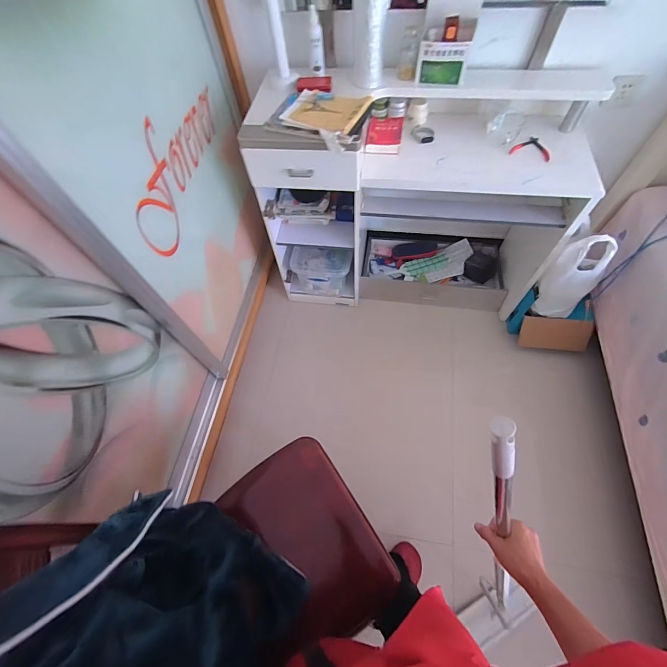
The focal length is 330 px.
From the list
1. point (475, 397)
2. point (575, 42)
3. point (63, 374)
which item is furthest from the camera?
point (475, 397)

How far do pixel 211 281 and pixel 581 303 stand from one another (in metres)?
1.488

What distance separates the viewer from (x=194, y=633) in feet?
1.731

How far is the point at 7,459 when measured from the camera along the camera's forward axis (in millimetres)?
609

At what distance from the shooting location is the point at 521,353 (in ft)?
5.059

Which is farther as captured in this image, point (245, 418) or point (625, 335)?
point (245, 418)

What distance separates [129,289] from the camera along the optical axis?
0.814 m

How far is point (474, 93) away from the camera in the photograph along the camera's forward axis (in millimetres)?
1046

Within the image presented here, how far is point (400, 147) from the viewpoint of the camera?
1.053m

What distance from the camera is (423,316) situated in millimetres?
1605

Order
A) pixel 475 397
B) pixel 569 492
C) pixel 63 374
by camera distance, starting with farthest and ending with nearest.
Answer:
pixel 475 397 → pixel 569 492 → pixel 63 374

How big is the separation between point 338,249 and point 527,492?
55.71 inches

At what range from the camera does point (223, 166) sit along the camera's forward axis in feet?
3.836

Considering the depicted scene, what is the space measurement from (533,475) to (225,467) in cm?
139.7

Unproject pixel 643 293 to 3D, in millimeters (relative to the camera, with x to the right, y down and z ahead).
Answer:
(1067, -137, 1138)

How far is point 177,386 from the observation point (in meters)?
1.103

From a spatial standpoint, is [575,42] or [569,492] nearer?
[575,42]

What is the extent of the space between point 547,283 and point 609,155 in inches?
19.70

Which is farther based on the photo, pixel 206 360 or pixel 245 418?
pixel 245 418

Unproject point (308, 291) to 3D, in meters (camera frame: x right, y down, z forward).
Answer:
(-0.123, -0.205, 1.596)

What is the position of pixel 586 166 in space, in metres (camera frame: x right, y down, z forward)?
(0.766, -0.506, 1.003)

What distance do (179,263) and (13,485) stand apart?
0.624m

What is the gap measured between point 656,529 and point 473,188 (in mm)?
1175
